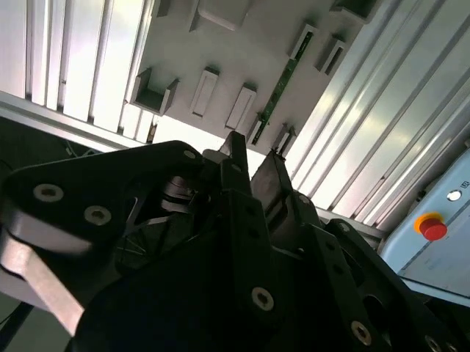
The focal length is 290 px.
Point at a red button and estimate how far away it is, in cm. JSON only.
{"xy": [433, 229], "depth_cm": 37.1}
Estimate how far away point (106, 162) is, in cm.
8.7
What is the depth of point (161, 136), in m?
0.387
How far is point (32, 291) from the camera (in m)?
0.074
